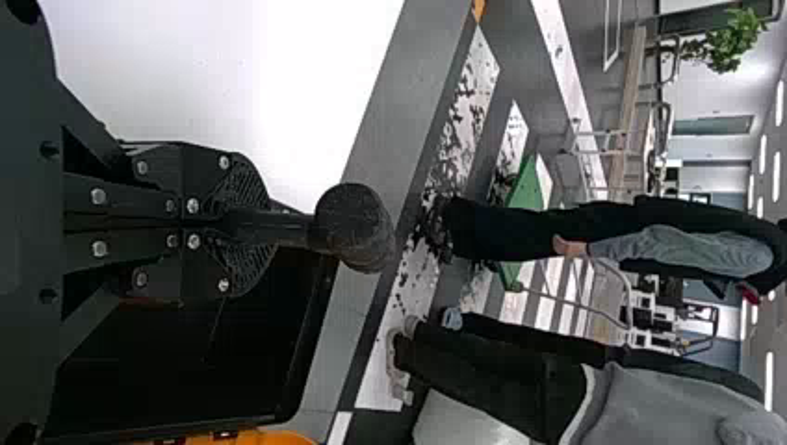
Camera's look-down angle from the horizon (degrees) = 37
